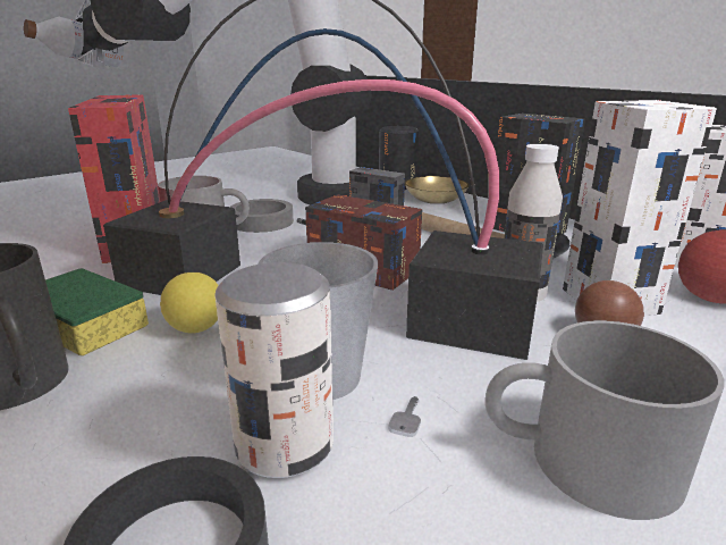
Operator: Which lies at the greater depth: the box seen at (636,195) or the mug seen at (611,430)?
Robot: The box.
Operator: Report the depth value at the ball seen at (609,303).
Robot: 43.9 centimetres.
Operator: I'm trying to tell which is farther from the camera, the spot at (224,270) or the spot at (589,346).
Robot: The spot at (224,270).
Operator: Which is nearest the camera out of the spot at (246,203) and the spot at (440,87)?
Robot: The spot at (246,203).
